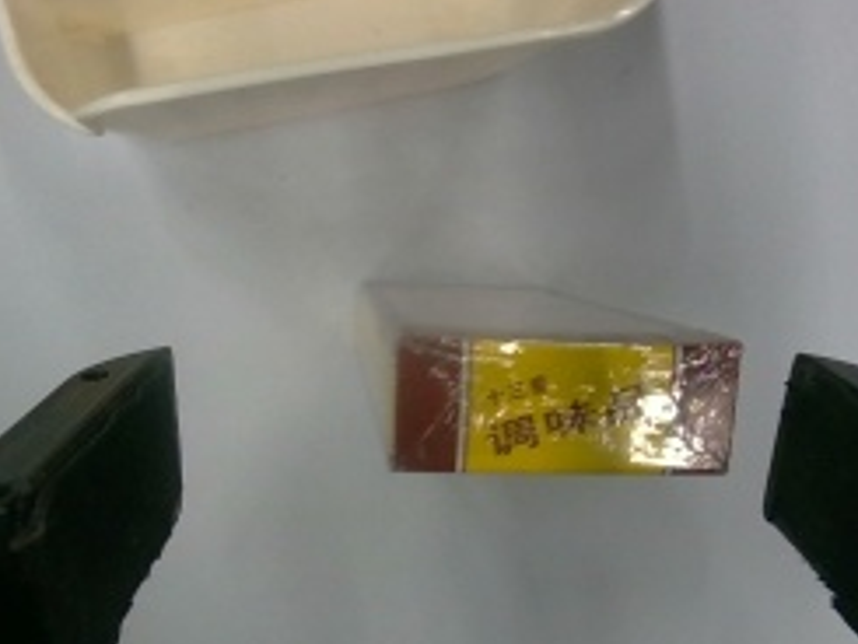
What does the yellow label measure across? Measure in cm. Leave out the unit. -> 2.1
The length of the yellow label is what? Measure in cm. Leave out the unit. -> 3.5
